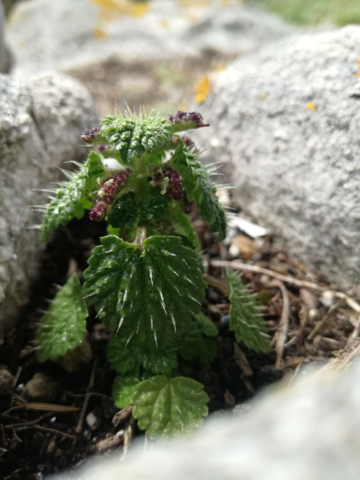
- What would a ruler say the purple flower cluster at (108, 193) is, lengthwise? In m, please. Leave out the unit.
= 0.012
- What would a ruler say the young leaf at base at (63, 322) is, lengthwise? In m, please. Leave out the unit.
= 0.020
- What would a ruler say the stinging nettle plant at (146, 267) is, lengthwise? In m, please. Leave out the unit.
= 0.066
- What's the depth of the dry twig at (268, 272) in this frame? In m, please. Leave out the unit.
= 0.132
